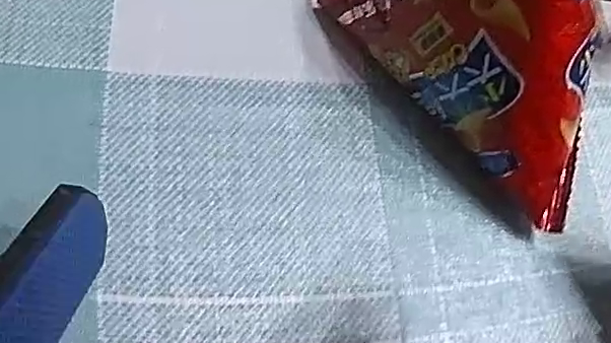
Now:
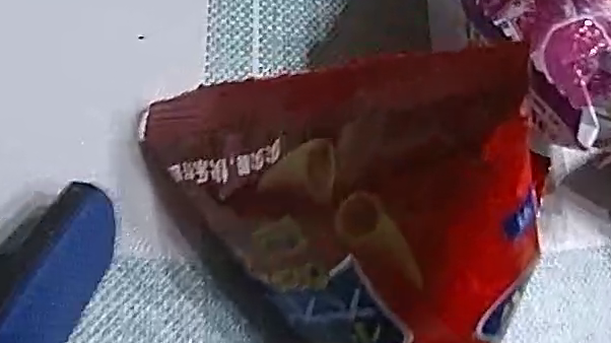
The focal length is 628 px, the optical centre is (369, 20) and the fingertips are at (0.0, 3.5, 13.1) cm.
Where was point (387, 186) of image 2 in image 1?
out of view
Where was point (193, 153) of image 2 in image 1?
out of view
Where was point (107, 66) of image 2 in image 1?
out of view
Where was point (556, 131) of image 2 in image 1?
out of view
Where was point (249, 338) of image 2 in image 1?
[404, 133]
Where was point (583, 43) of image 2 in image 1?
out of view
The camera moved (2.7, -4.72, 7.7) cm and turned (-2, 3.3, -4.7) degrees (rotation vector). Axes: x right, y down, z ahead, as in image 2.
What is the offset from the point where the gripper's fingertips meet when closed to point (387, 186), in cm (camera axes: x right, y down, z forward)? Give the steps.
Same point in image 1: out of view, so can't triangulate
Estimated depth ≈ 10.9 cm
Right of the camera = (x - centre x) × depth / focal length = (387 - 369) × 10.9 / 628 = 0.3 cm
Down from the camera = (y - centre y) × depth / focal length = (186 - 20) × 10.9 / 628 = 2.9 cm
From the fingertips = (right, down, depth) - fingertips = (0.3, 2.9, 10.9) - (0.0, 3.5, 13.1) = (0.3, -0.6, -2.2) cm
Would the fingertips close on that exact spot? maybe
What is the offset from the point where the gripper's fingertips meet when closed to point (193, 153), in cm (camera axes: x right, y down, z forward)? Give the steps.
Same point in image 1: out of view, so can't triangulate
Estimated depth ≈ 14.1 cm
Right of the camera ≈ -4.1 cm
Down from the camera ≈ 3.1 cm
From the fingertips = (right, down, depth) - fingertips = (-4.1, 3.1, 14.1) - (0.0, 3.5, 13.1) = (-4.1, -0.4, 1.0) cm
Would the fingertips close on that exact spot? maybe
